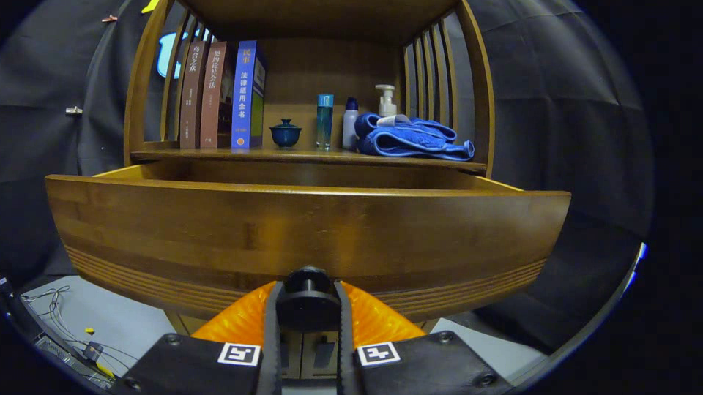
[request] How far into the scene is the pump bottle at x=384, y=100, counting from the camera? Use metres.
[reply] 0.52 m
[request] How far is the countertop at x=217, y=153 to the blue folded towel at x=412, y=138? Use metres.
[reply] 0.27 m
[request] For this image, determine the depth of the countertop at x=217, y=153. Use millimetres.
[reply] 250 mm
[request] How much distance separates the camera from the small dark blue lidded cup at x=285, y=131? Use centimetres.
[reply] 47 cm
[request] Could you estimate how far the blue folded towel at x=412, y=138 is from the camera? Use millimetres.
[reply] 336 mm
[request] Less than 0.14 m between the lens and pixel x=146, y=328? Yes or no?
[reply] no
